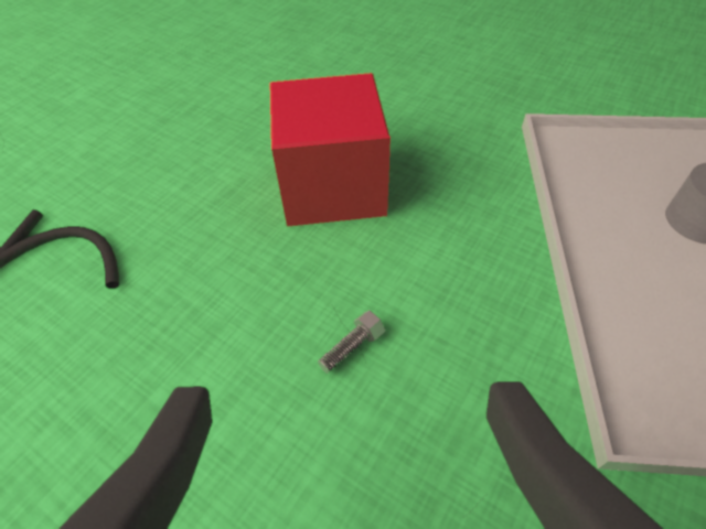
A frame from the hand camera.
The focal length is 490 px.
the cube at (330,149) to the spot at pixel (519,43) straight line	25.0 centimeters
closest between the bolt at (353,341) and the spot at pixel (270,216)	the bolt at (353,341)
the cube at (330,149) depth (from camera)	23.7 centimeters
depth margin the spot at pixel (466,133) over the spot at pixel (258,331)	9.0 centimeters
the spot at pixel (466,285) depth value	25.0 centimeters
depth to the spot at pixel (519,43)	39.7 centimeters
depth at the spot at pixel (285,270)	25.9 centimeters
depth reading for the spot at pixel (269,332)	23.6 centimeters
